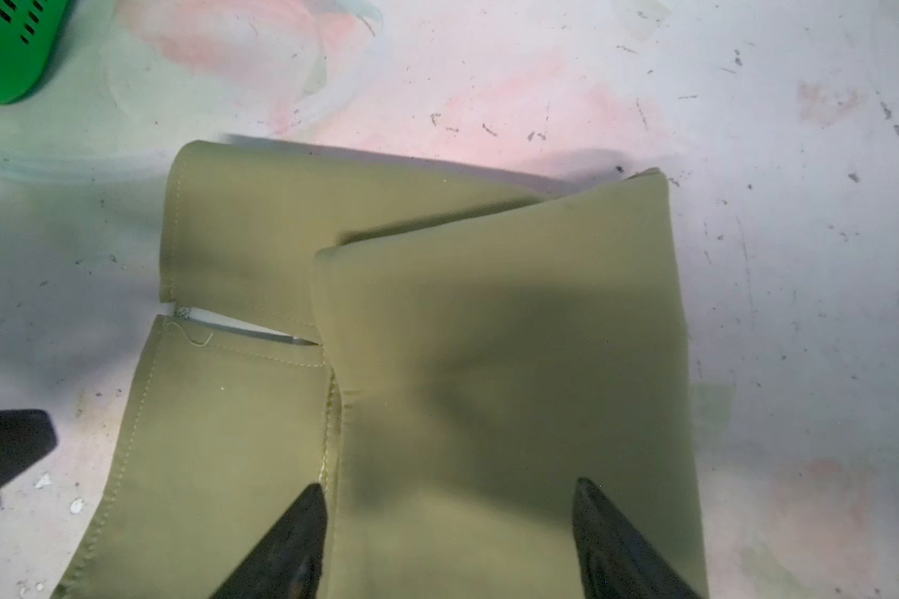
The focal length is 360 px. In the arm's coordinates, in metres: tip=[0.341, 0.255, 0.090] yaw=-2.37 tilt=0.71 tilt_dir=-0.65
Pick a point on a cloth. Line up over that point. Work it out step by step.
Cloth: pixel (493, 376)
Where the gripper would land: (455, 457)
Offset right in the picture ≈ 0.016 m
Offset up in the picture ≈ 0.029 m
Picture right, in the arm's axes = (cos(yaw), sin(yaw)) = (cos(-2.37), sin(-2.37)) = (-0.717, -0.697)
Picture up, in the arm's axes = (-sin(yaw), cos(yaw)) = (0.697, -0.717)
Move = offset right · picture right + offset up · picture up = 0.016 · (-0.717, -0.697) + 0.029 · (0.697, -0.717) = (0.009, -0.032) m
Goal = tip + move = (0.341, 0.255) + (0.009, -0.032) = (0.350, 0.223) m
Length of the move = √(0.009² + (-0.032)²) = 0.033 m
Lined up already (within 0.02 m)? 0.033 ≥ 0.02, so no
